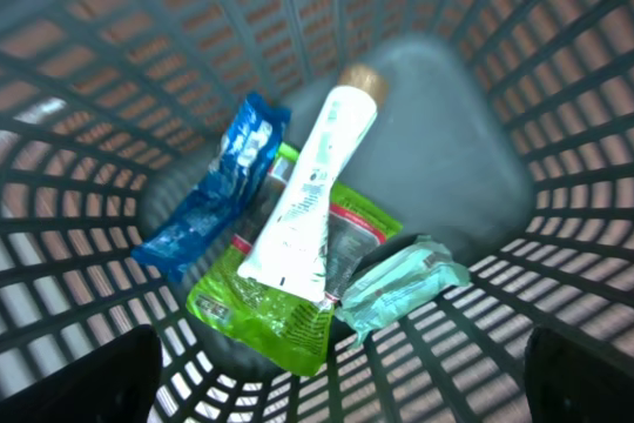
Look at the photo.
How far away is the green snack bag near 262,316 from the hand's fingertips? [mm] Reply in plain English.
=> I estimate 265 millimetres.
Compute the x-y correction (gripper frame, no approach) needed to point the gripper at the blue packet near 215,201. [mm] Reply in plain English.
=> The in-plane displacement from the gripper axis to the blue packet near 215,201 amounts to 117 millimetres to the left and 77 millimetres down.
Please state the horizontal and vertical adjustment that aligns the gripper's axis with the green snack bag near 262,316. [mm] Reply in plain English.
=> Move the gripper 69 millimetres to the left and 164 millimetres down.
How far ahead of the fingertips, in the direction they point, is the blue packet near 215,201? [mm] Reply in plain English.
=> I'd say 257 millimetres.
